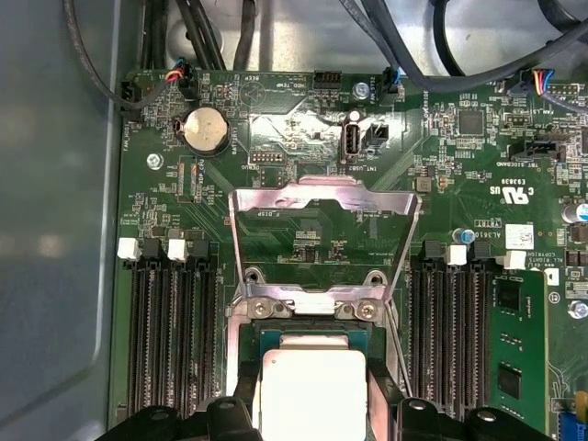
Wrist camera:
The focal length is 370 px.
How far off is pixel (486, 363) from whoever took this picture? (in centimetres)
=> It's 15.7 cm away.
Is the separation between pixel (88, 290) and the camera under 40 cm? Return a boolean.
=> true
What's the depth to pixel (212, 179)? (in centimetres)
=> 16.7 cm, roughly.
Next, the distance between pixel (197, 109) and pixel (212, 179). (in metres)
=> About 0.032 m.
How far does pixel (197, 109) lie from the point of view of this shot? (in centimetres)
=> That's 16.3 cm.
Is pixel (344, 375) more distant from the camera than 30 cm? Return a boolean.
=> false
